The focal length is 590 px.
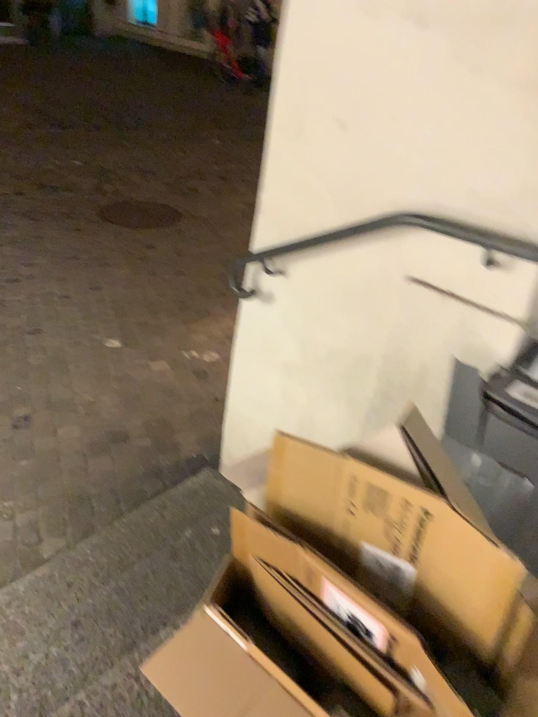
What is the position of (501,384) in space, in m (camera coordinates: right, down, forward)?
(0.54, 0.08, 1.37)

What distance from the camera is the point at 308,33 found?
1526 millimetres

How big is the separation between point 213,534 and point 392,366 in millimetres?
844

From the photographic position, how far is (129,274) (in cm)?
430

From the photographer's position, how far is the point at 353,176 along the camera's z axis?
62.8 inches

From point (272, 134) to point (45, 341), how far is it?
2.15 metres

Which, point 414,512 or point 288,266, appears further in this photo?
point 288,266

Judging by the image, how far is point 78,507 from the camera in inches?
89.4

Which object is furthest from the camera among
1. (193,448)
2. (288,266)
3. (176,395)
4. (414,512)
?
(176,395)

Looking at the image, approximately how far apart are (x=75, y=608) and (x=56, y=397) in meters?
1.38

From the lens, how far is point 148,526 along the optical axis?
2117 mm

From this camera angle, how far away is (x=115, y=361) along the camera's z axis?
3.23 metres

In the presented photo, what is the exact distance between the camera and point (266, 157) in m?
1.76

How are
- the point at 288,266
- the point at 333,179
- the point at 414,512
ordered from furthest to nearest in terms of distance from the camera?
the point at 288,266, the point at 333,179, the point at 414,512

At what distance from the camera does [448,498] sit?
0.92m

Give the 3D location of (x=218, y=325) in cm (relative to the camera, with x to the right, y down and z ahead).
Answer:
(-30, -16, 363)

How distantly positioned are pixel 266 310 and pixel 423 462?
1.04 metres

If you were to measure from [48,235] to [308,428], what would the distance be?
146 inches

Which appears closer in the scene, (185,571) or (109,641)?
(109,641)

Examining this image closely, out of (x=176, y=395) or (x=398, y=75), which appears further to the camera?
(x=176, y=395)

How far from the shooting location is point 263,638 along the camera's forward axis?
103cm

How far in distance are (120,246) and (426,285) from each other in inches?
148

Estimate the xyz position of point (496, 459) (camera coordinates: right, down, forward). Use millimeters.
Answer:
(490, 233, 1277)
